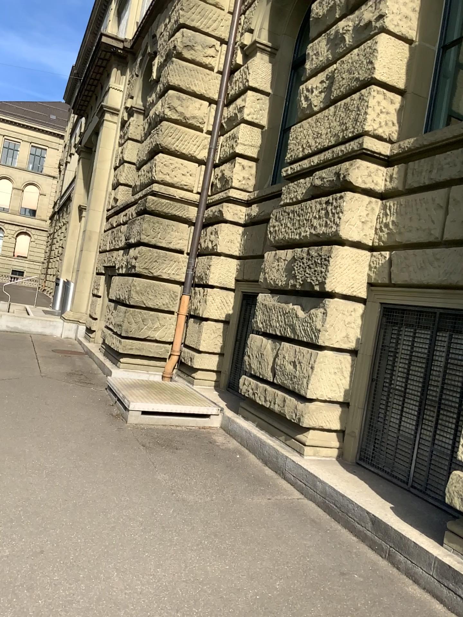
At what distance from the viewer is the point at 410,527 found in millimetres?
3574

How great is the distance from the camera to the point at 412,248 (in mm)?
4410

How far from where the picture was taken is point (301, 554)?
3350 millimetres

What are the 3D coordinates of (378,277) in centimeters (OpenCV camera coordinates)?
(137, -23, 475)

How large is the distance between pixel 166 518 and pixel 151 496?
0.31 meters

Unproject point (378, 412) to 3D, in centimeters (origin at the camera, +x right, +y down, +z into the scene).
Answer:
(141, 105, 488)

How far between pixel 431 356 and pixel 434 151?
1749 mm

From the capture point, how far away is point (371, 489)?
4266 mm

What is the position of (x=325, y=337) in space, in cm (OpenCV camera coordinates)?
(91, 34, 492)

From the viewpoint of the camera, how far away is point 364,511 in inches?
147

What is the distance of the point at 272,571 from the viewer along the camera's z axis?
3.07m

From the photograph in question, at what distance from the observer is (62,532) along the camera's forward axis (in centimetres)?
310

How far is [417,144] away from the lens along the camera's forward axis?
14.8 ft

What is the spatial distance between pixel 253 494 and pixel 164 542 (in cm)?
110

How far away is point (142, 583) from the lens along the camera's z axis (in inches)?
107

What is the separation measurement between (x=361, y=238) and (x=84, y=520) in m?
3.39

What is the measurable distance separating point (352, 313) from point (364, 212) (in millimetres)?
984
